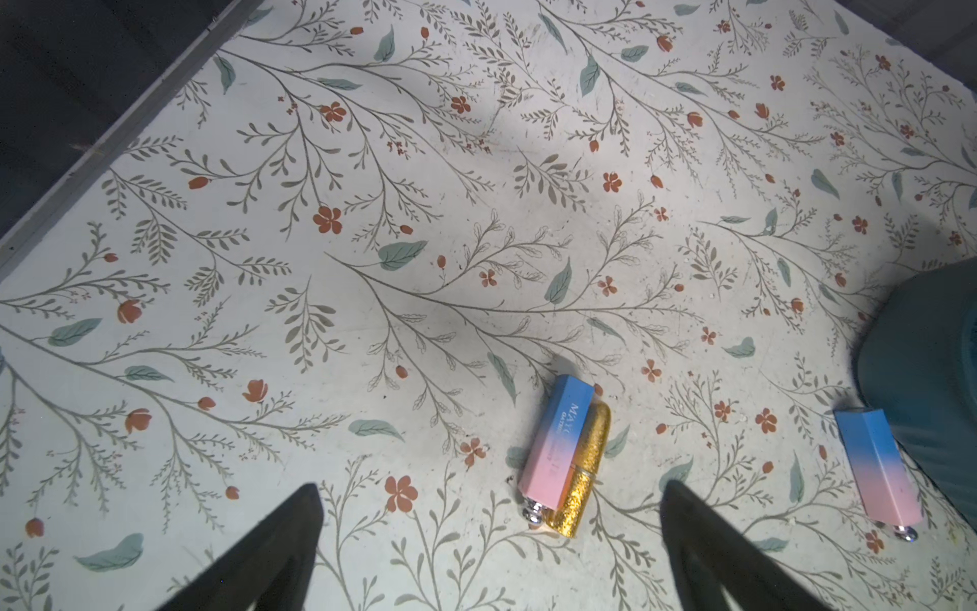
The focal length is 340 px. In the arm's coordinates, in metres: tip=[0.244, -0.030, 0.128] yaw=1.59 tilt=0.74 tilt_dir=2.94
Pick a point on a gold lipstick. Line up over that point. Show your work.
Gold lipstick: at (581, 476)
Spot straight below the gripper: (451, 446)
Gap right in the picture: about 0.074 m
Gap up in the picture: about -0.015 m
Picture right, in the arm's axes = (cos(yaw), sin(yaw)) = (cos(1.59), sin(1.59)) = (-0.019, 1.000)
Picture up, in the arm's axes = (-sin(yaw), cos(yaw)) = (-1.000, -0.019)
Move = gap right * picture right + gap up * picture up = 0.074 * (-0.019, 1.000) + (-0.015) * (-1.000, -0.019) = (0.014, 0.074) m
Goal = tip + move = (0.244, -0.030) + (0.014, 0.074) = (0.258, 0.044) m
Length of the move = sqrt(0.014^2 + 0.074^2) = 0.075 m
Lined up before moving (within 0.02 m)? 0.075 >= 0.02, so no
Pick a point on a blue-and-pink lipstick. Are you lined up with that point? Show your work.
Blue-and-pink lipstick: at (555, 444)
Spot straight below the gripper: (451, 446)
Gap right in the picture: about 0.058 m
Gap up in the picture: about 0.001 m
Picture right, in the arm's axes = (cos(yaw), sin(yaw)) = (cos(1.59), sin(1.59)) = (-0.019, 1.000)
Picture up, in the arm's axes = (-sin(yaw), cos(yaw)) = (-1.000, -0.019)
Move = gap right * picture right + gap up * picture up = 0.058 * (-0.019, 1.000) + 0.001 * (-1.000, -0.019) = (-0.002, 0.058) m
Goal = tip + move = (0.244, -0.030) + (-0.002, 0.058) = (0.242, 0.028) m
Length of the move = sqrt((-0.002)^2 + 0.058^2) = 0.058 m
Lined up (within 0.02 m)? 0.058 >= 0.02, so no
